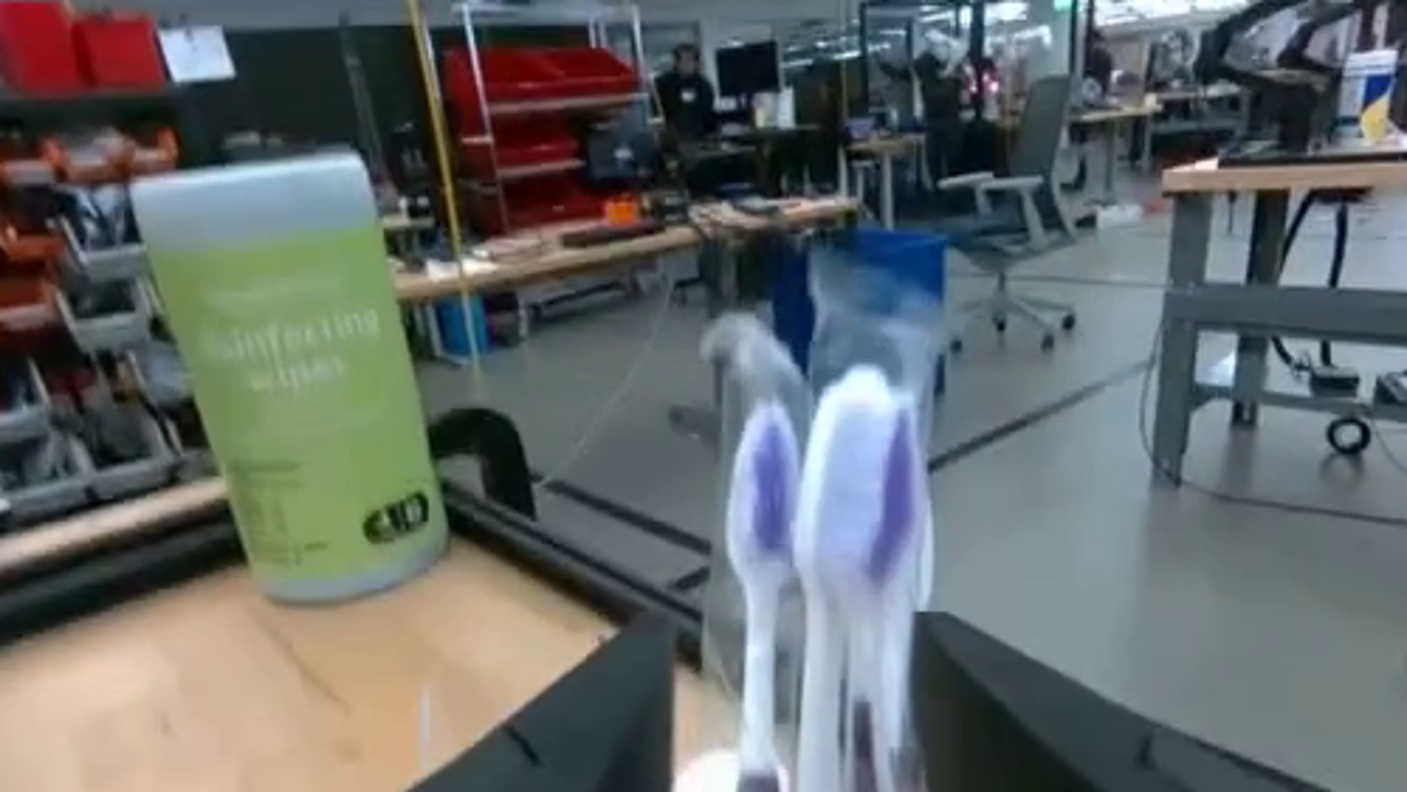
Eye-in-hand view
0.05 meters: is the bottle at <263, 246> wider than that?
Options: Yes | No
Yes
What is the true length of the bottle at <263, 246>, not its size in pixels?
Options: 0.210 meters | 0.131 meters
0.210 meters
